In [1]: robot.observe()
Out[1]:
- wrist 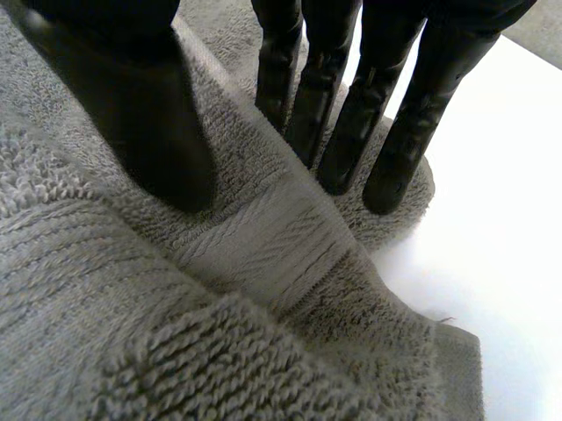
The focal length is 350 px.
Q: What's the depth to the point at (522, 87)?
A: 36.2 centimeters.
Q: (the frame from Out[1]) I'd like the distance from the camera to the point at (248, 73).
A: 20.7 centimeters.
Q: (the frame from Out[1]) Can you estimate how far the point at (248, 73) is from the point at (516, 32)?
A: 46.1 centimeters.
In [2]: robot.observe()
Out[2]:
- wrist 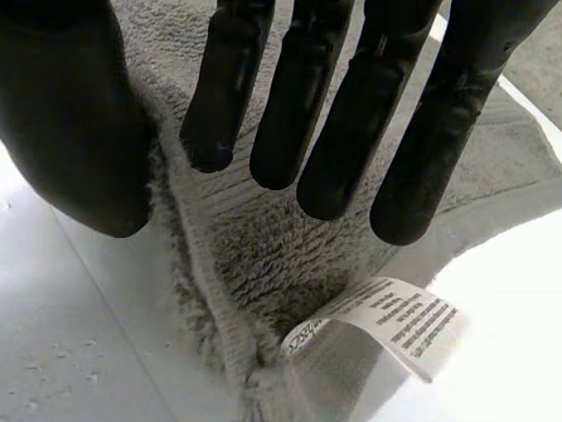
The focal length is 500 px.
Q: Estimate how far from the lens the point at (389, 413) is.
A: 15.5 centimeters.
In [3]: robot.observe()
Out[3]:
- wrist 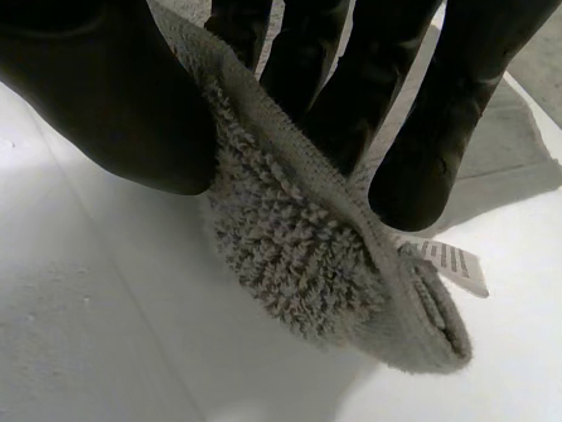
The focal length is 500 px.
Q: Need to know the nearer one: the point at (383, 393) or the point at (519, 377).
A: The point at (383, 393).
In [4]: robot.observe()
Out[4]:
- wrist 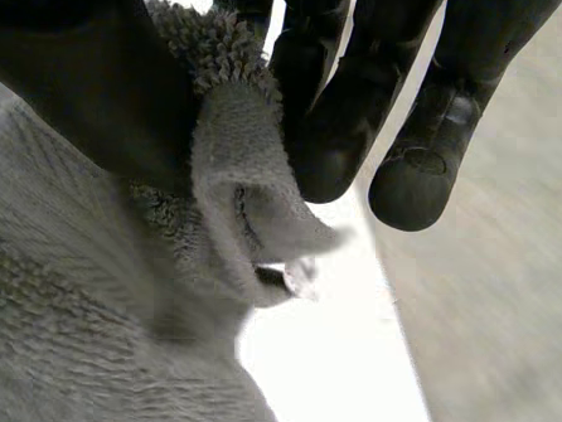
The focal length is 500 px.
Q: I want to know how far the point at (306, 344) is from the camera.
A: 38.3 centimeters.
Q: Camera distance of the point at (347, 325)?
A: 46.9 centimeters.
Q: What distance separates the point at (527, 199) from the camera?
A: 58.2 centimeters.
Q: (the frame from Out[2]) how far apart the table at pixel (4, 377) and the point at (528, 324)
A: 22.0 centimeters.
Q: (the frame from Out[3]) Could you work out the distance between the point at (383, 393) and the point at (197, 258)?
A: 7.6 centimeters.
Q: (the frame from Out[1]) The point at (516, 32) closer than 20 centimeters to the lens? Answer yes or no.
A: No.
